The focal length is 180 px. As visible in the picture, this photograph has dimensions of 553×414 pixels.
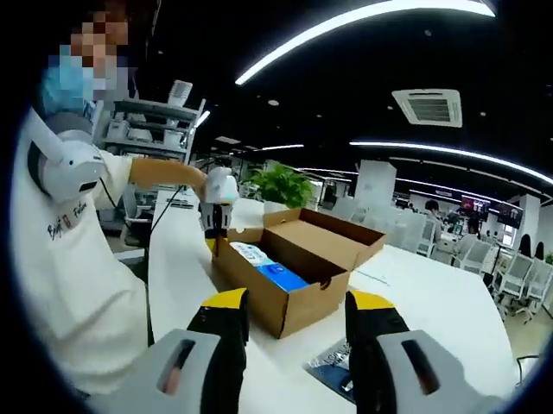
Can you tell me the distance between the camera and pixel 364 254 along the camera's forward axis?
12.78 inches

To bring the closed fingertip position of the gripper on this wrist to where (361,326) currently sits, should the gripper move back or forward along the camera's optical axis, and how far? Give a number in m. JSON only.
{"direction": "back", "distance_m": 0.060}

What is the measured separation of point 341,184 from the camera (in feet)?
17.247

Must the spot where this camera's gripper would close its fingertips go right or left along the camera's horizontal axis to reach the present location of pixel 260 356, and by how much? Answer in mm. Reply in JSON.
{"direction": "left", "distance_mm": 53}

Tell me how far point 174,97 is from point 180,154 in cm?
88.0

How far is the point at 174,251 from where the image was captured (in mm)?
420

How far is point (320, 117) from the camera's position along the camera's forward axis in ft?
11.697

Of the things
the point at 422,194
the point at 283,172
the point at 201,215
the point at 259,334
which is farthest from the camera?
the point at 422,194

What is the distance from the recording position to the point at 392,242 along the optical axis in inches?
42.63

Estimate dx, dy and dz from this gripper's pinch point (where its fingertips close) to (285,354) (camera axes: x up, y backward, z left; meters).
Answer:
(-0.146, -0.069, 0.019)

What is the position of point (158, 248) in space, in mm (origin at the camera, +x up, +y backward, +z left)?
(-107, -401, 370)

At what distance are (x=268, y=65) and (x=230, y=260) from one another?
2.714m

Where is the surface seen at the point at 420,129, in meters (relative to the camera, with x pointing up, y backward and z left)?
(1.520, -2.548, -2.426)

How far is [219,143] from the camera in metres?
5.178

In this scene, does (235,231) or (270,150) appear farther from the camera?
(270,150)

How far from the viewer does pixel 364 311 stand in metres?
0.079

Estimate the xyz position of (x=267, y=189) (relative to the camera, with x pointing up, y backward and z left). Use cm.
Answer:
(10.9, -93.4, 12.3)

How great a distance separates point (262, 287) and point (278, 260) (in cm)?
20.8

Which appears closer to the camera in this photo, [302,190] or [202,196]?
[202,196]

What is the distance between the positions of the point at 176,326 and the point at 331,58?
2.722 m

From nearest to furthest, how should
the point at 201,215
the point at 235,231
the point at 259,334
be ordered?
the point at 259,334, the point at 201,215, the point at 235,231

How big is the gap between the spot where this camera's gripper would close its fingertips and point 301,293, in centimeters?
11.3

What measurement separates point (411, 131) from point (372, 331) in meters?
3.904

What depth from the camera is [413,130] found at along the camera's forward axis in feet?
8.838

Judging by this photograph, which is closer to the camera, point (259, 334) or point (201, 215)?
point (259, 334)

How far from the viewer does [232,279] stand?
0.334m

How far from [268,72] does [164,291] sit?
312.3cm
